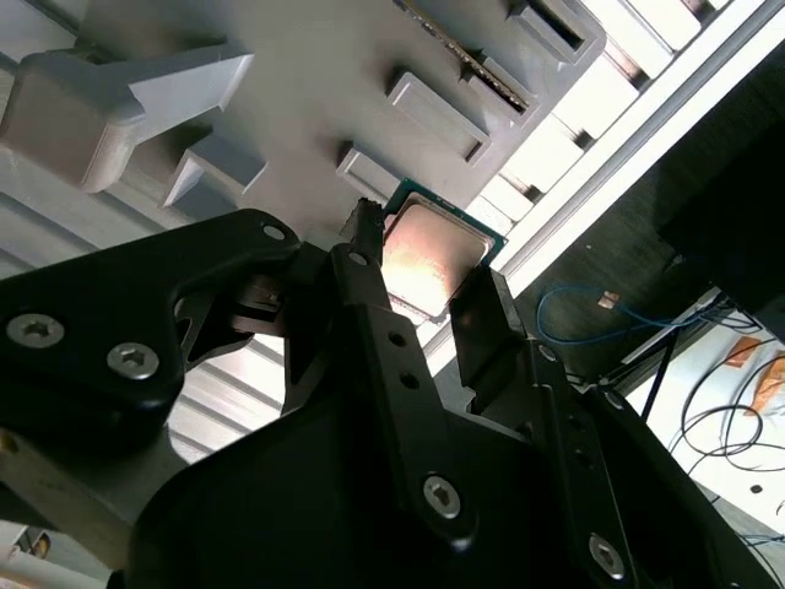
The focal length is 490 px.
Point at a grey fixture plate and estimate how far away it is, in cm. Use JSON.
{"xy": [306, 87], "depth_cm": 25.5}
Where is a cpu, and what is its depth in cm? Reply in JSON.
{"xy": [429, 252], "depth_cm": 15.1}
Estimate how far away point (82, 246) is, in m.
0.31
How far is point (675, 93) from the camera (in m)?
0.26
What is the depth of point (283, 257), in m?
0.11
